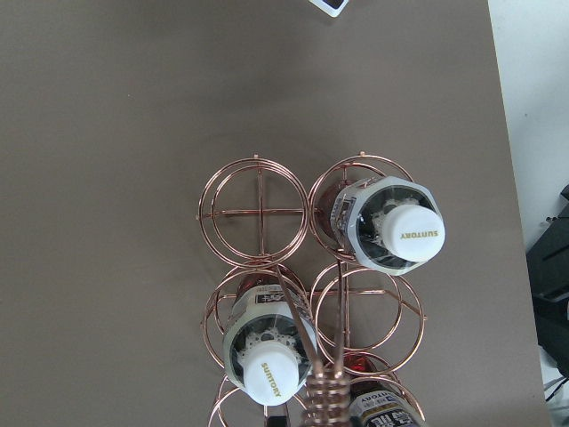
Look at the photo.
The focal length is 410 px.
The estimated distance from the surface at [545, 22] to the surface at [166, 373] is 64 cm.
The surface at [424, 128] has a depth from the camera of 44 cm.
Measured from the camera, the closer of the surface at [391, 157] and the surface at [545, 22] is the surface at [391, 157].
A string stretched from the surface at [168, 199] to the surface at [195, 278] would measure 9 cm.
